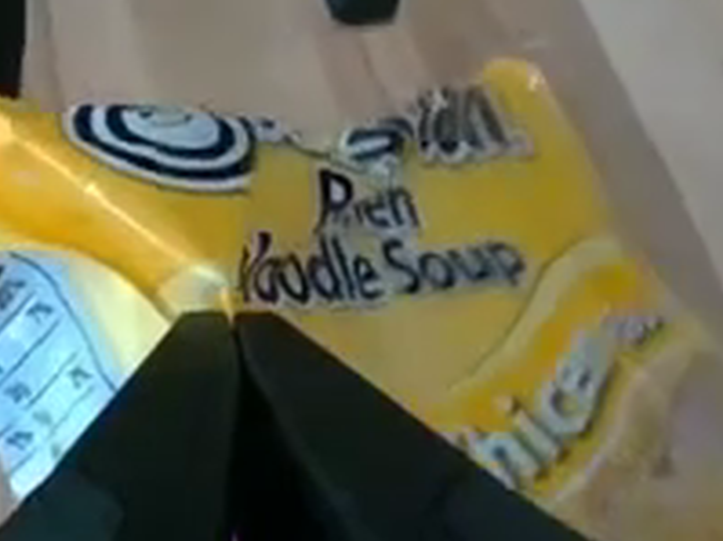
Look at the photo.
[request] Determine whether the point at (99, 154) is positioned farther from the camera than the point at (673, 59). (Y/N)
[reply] N
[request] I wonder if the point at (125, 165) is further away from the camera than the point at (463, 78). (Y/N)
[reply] N
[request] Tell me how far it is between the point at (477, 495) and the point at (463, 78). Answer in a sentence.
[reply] The straight-line distance between the point at (477, 495) and the point at (463, 78) is 16.9 cm.
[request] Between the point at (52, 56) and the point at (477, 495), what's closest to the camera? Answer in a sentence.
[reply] In this photo, of the point at (52, 56) and the point at (477, 495), the one closer to the camera is the point at (477, 495).
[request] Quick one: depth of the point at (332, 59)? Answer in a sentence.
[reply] The camera sees the point at (332, 59) at a depth of 23.6 cm.
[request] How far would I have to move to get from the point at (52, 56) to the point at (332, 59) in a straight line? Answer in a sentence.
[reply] The distance of the point at (52, 56) from the point at (332, 59) is about 5.7 cm.
